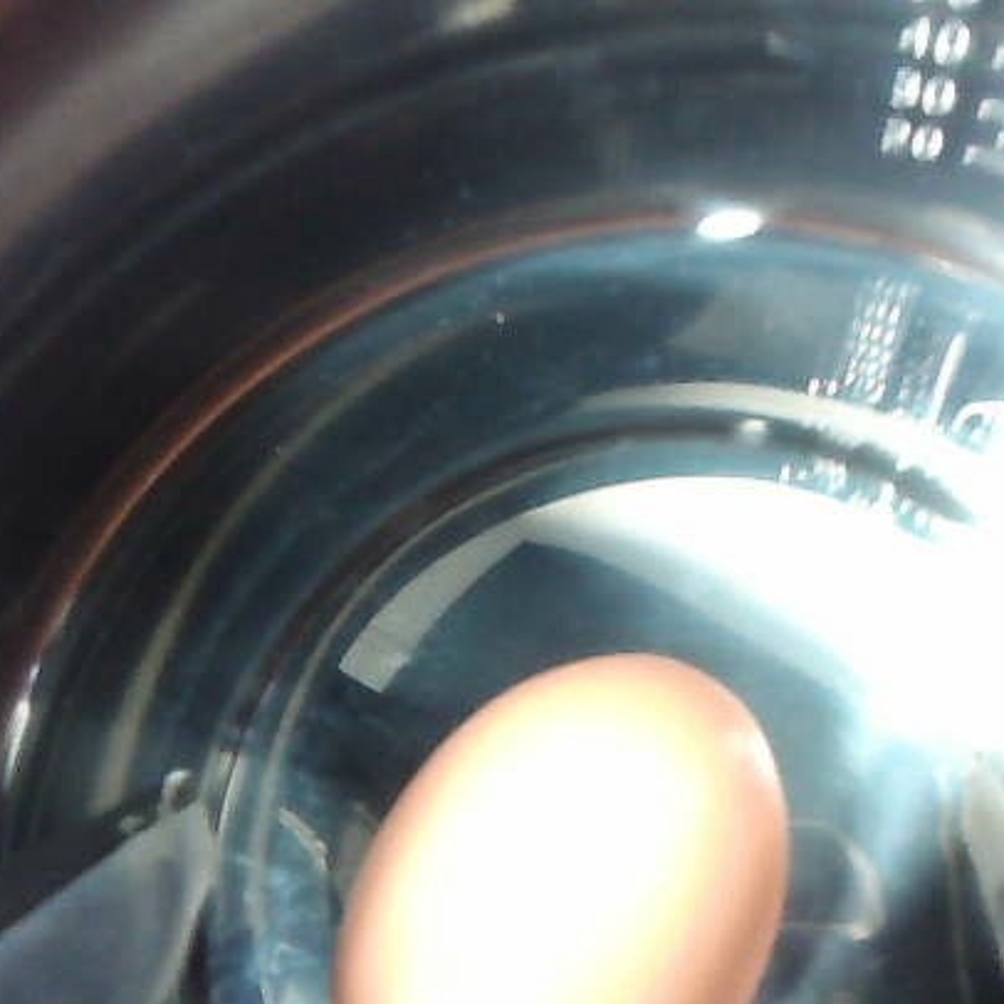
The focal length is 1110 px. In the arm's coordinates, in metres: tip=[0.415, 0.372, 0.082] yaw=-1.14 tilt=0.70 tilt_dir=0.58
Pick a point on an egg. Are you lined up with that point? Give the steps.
Egg: pixel (567, 891)
Where the gripper would land if lowered straight down: (595, 805)
Error right in the image ≈ 0.001 m
Error up in the image ≈ -0.012 m
Image right, in the arm's axes = (cos(yaw), sin(yaw)) = (cos(-1.14), sin(-1.14)) = (0.418, -0.909)
Image up, in the arm's axes = (-sin(yaw), cos(yaw)) = (0.909, 0.418)
Move = error right × image right + error up × image up = 0.001 × (0.418, -0.909) + (-0.012) × (0.909, 0.418) = (-0.010, -0.006) m
Goal = tip + move = (0.415, 0.372) + (-0.010, -0.006) = (0.405, 0.366) m
Distance to move = √((-0.010)² + (-0.006)²) = 0.012 m
Lined up (within 0.02 m)? 0.012 < 0.02, so yes
